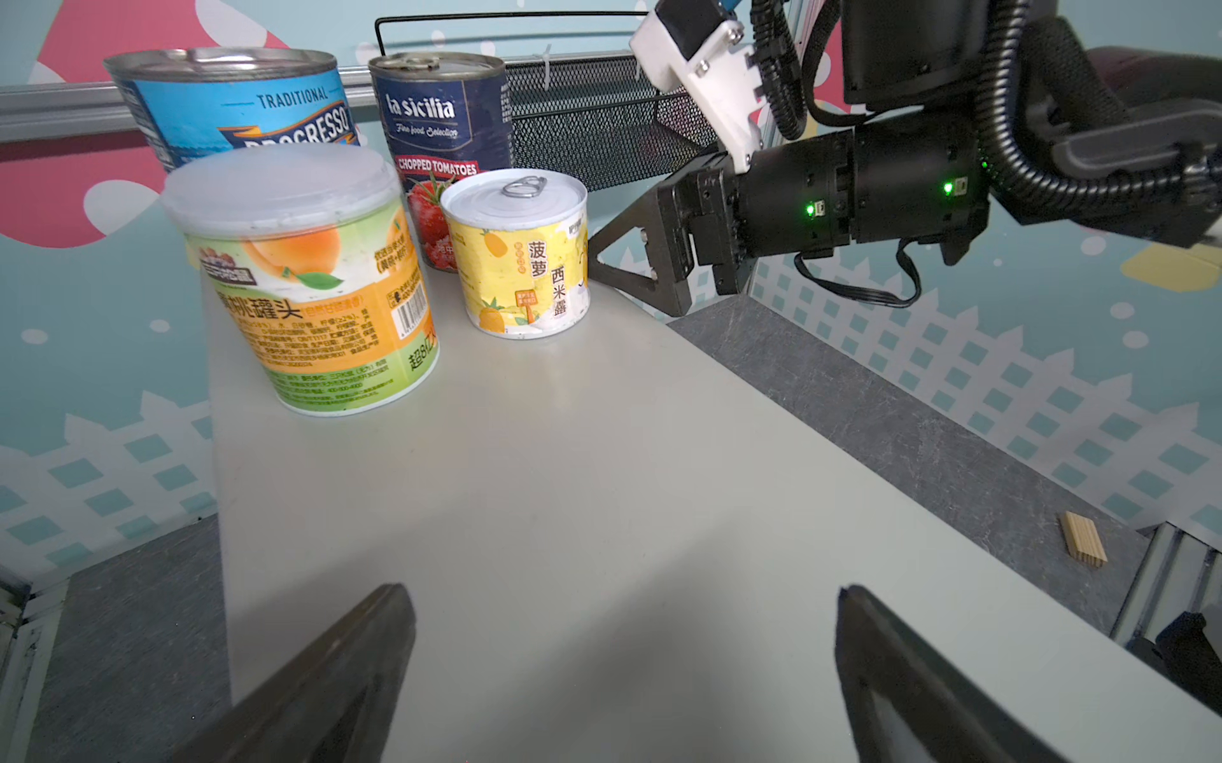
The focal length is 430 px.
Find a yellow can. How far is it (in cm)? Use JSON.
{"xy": [515, 213], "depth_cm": 21.2}
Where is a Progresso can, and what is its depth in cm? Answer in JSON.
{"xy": [210, 99], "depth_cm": 17.2}
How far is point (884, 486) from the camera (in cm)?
17.1
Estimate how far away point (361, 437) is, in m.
0.181
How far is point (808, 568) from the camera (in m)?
0.145
